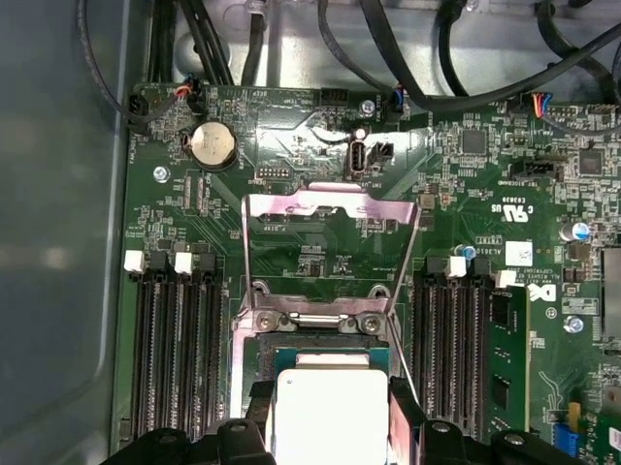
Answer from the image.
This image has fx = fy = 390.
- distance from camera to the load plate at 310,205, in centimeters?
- About 13.0 centimeters from the camera.
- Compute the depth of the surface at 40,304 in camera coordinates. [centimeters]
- Depth: 12.3 centimeters.
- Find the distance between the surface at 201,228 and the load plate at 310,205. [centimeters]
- I'd say 6.9 centimeters.
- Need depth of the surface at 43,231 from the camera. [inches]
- Looks like 4.9 inches.
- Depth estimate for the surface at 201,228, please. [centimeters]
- Roughly 17.6 centimeters.
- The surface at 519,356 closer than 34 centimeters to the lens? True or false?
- True.
